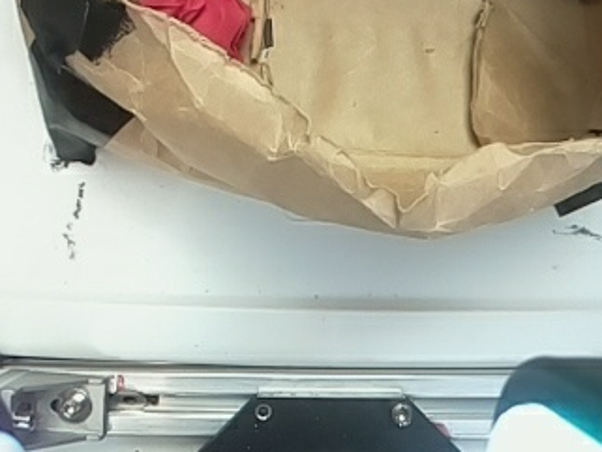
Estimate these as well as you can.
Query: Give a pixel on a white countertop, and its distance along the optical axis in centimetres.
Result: <287, 284>, 28.7 cm
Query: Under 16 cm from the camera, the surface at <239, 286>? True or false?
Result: False.
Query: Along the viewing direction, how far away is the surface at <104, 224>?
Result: It's roughly 28.3 cm from the lens.
